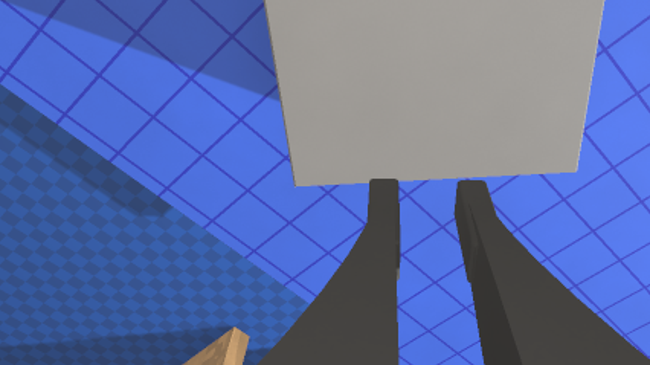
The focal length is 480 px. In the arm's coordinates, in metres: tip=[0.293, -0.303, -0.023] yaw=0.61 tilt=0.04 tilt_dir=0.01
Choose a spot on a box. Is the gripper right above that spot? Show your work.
Box: pixel (435, 43)
Spot straight below the gripper: (409, 95)
Offset right in the image: about 0.007 m
Offset up in the image: about 0.017 m
Image right, in the arm's axes = (cos(yaw), sin(yaw)) = (cos(0.61), sin(0.61)) = (0.820, 0.573)
Image up, in the arm's axes = (-sin(yaw), cos(yaw)) = (-0.573, 0.820)
Move = offset right * image right + offset up * image up = 0.007 * (0.820, 0.573) + 0.017 * (-0.573, 0.820) = (-0.004, 0.018) m
Goal = tip + move = (0.293, -0.303) + (-0.004, 0.018) = (0.289, -0.285) m
Length of the move = sqrt((-0.004)^2 + 0.018^2) = 0.018 m
Lined up (within 0.02 m)? 0.018 < 0.02, so yes
